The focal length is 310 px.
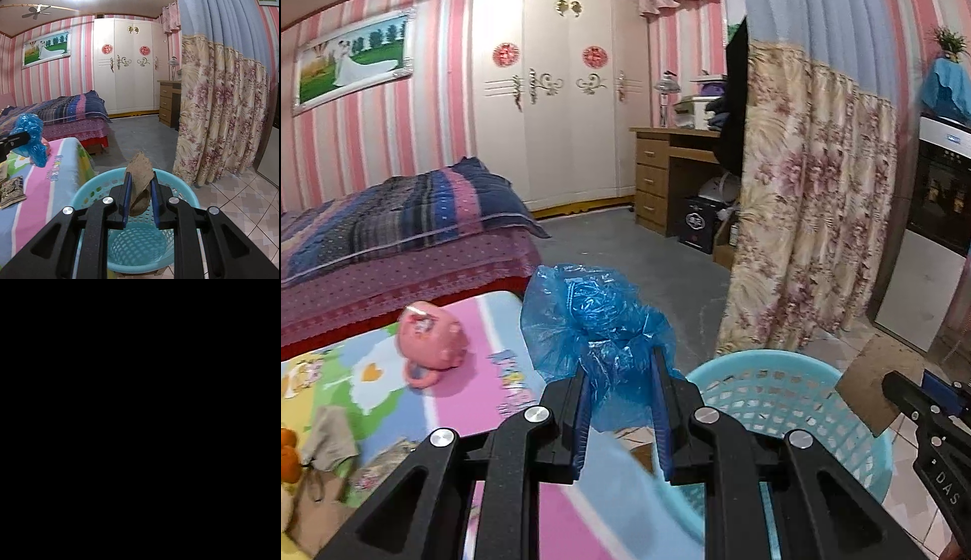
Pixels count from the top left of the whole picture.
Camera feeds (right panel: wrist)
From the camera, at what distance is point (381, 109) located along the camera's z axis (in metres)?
1.80

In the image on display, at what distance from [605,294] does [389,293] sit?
43.36 inches

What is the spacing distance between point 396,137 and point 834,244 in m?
3.16

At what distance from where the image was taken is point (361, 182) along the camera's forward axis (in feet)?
6.44

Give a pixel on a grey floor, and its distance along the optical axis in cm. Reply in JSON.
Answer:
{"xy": [636, 247], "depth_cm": 193.9}

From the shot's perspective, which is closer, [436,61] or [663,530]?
[663,530]

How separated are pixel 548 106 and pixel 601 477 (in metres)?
2.52

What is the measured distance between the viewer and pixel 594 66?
215.5 centimetres

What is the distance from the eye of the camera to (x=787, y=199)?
1.983 feet

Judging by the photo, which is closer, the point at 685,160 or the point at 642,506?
the point at 642,506

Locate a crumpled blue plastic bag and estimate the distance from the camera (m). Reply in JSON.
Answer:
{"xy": [590, 313], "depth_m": 0.124}

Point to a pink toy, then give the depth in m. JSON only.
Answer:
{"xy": [432, 338], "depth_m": 0.296}

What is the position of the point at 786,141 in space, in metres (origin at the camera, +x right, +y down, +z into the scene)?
(0.344, -0.294, 0.555)

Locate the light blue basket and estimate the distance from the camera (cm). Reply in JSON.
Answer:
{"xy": [782, 393], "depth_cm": 34.3}

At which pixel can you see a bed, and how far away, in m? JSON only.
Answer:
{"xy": [369, 247], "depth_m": 0.783}

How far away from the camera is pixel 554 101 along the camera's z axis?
2139mm

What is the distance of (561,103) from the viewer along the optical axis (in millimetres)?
2166

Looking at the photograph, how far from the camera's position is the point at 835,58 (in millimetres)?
503

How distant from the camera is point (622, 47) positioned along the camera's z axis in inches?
86.13

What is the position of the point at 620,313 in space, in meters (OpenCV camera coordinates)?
(-0.002, 0.013, 0.124)

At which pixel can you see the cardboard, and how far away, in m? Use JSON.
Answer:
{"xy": [872, 378], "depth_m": 0.149}

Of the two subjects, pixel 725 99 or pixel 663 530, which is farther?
pixel 725 99

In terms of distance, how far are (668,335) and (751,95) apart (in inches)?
25.78
